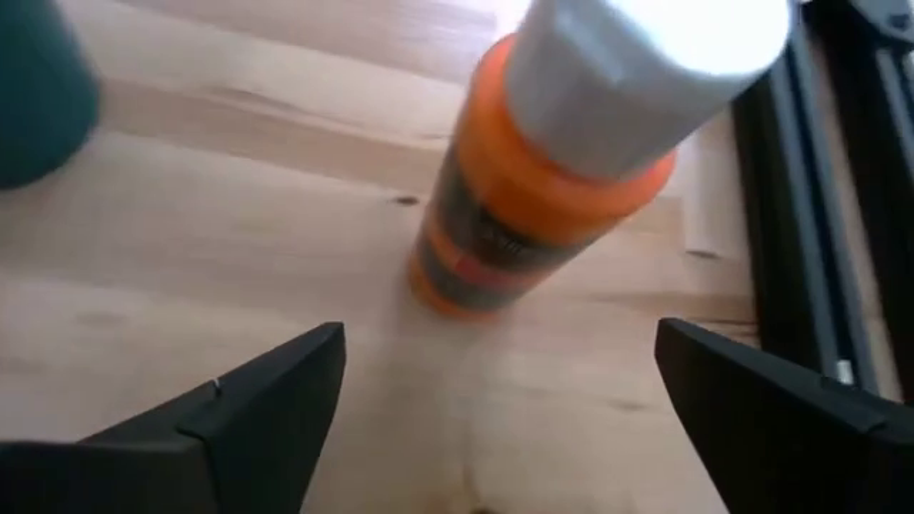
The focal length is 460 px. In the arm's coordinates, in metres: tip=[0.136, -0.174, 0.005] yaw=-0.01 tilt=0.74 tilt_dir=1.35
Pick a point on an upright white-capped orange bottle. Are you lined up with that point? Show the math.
Upright white-capped orange bottle: at (536, 186)
Going straight down, the gripper lands at: (485, 353)
Error right in the image: about -0.010 m, ignoring height (the point only appears right of the landing spot because of the viewpoint)
Error up in the image: about 0.011 m
Image right, in the arm's axes = (cos(yaw), sin(yaw)) = (cos(-0.01), sin(-0.01)) = (1.000, -0.010)
Image up, in the arm's axes = (-sin(yaw), cos(yaw)) = (0.010, 1.000)
Move = error right * image right + error up * image up = -0.010 * (1.000, -0.010) + 0.011 * (0.010, 1.000) = (-0.010, 0.011) m
Target = tip + move = (0.136, -0.174) + (-0.010, 0.011) = (0.126, -0.163) m
Length of the move = sqrt((-0.010)^2 + 0.011^2) = 0.015 m
Lined up (within 0.02 m)? 0.015 < 0.02, so yes
